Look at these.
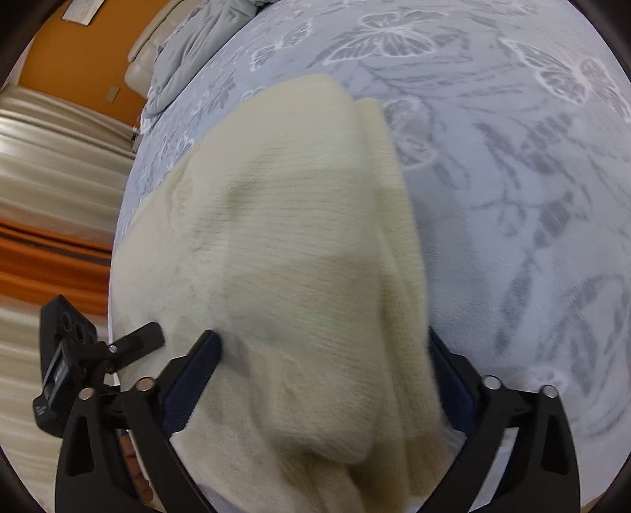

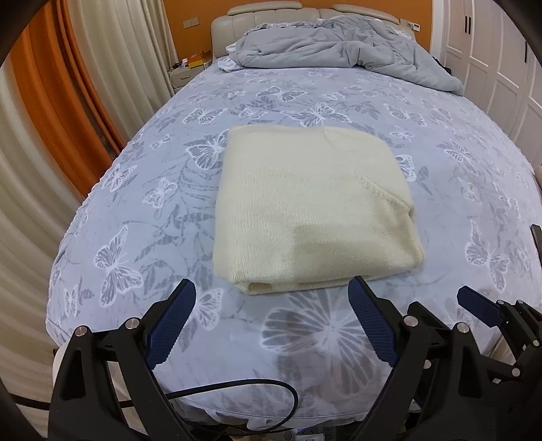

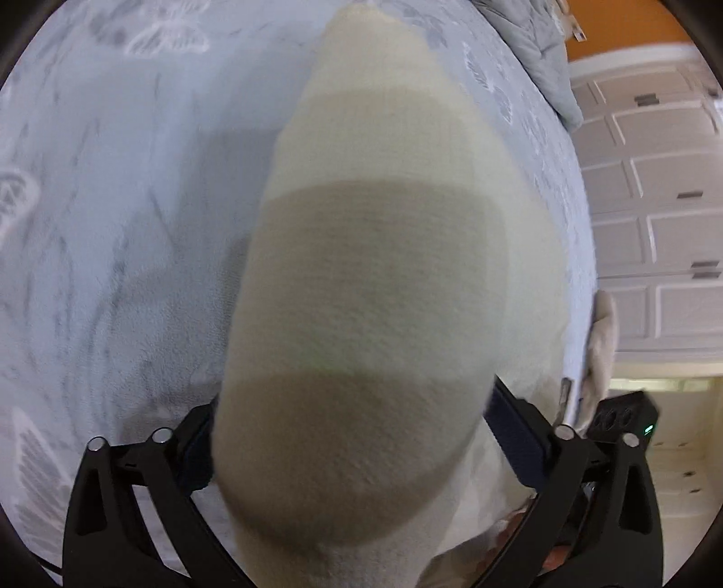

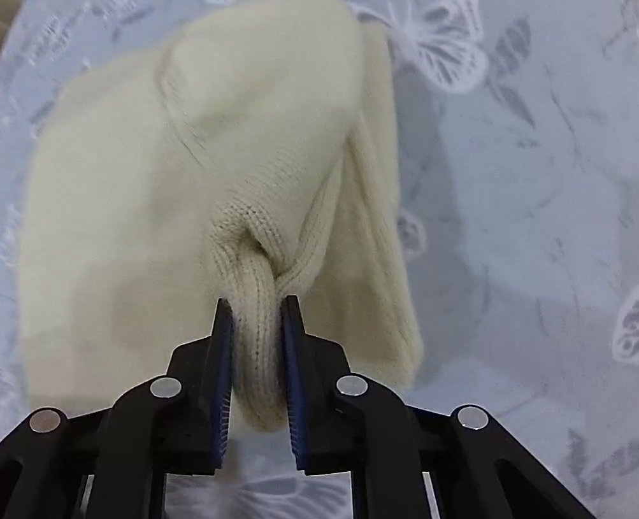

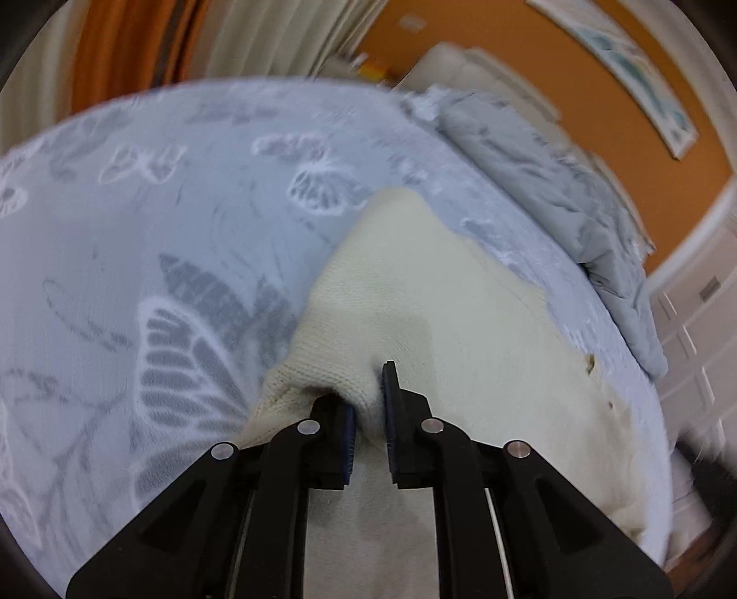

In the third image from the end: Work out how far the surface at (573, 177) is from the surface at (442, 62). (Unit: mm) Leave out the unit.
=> 725
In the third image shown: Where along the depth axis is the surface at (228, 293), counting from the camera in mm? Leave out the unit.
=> 96
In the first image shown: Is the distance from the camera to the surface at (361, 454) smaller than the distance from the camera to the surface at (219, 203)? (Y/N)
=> Y.
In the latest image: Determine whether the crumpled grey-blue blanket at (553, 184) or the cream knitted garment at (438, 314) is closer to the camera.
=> cream knitted garment
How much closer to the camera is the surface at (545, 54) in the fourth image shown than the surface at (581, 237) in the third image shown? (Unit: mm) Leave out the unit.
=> 372
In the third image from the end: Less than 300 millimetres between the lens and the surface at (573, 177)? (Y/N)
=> N.
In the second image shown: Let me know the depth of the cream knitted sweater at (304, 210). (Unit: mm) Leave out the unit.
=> 203
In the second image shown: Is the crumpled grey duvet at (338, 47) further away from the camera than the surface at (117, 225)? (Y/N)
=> Y.
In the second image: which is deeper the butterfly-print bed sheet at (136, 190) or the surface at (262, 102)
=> surface at (262, 102)
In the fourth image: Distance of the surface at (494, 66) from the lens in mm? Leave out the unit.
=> 202
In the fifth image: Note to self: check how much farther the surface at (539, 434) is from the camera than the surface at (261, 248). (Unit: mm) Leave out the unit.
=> 27
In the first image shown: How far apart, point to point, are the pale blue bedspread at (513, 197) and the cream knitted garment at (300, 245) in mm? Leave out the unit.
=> 99
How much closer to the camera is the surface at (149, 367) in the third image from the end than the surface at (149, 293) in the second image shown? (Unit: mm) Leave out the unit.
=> 153
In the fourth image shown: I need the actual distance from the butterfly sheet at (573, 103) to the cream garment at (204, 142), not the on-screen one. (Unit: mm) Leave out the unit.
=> 207
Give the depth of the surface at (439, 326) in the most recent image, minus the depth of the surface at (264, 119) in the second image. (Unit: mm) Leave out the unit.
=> -282
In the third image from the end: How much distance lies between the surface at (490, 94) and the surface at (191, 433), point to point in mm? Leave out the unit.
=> 459
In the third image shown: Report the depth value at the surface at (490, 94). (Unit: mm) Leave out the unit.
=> 288
